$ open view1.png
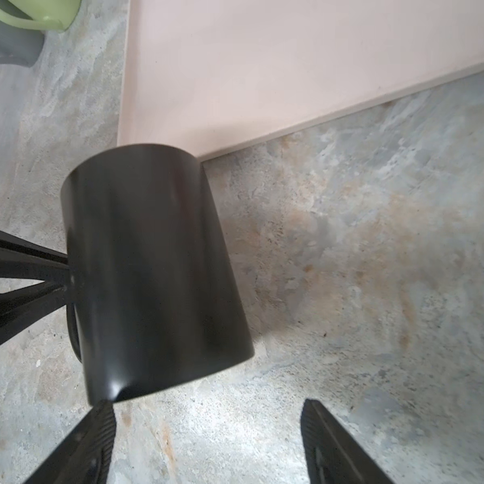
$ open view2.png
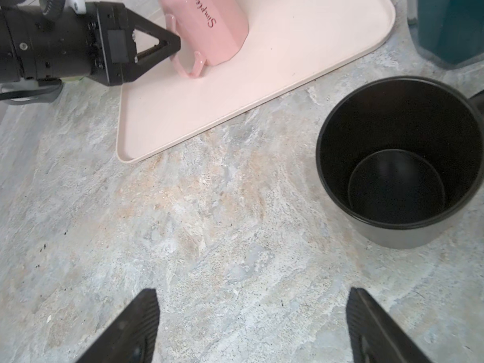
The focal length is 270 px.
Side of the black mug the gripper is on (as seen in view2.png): left
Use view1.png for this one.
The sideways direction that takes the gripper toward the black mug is left.
